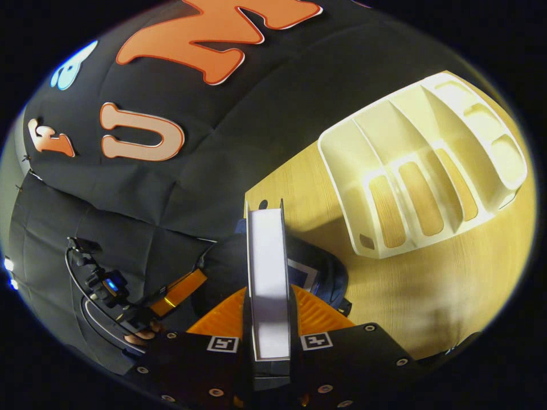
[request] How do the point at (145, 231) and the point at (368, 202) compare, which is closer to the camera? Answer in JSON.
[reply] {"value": "point at (368, 202)"}
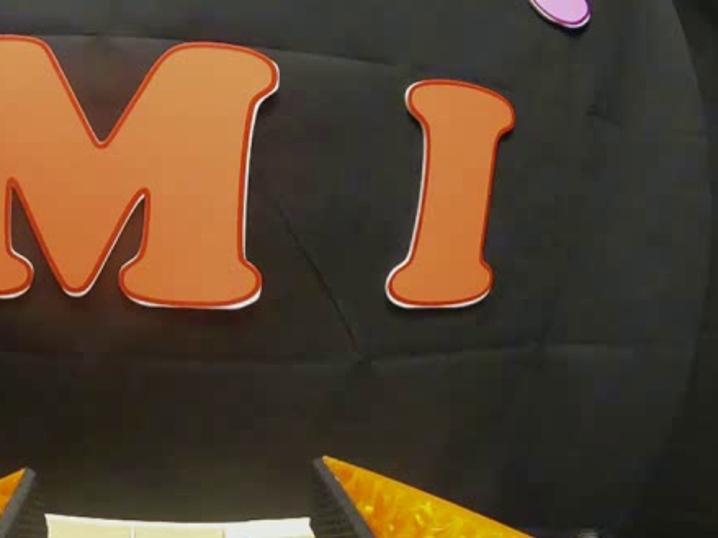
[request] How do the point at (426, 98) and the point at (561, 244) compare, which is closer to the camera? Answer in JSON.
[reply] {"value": "point at (426, 98)"}
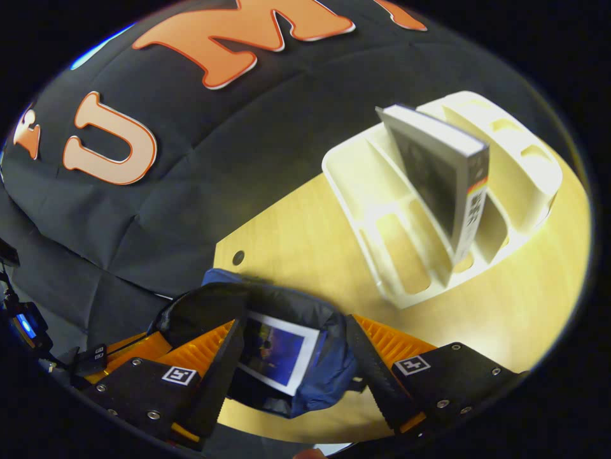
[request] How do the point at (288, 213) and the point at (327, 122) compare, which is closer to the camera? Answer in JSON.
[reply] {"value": "point at (327, 122)"}
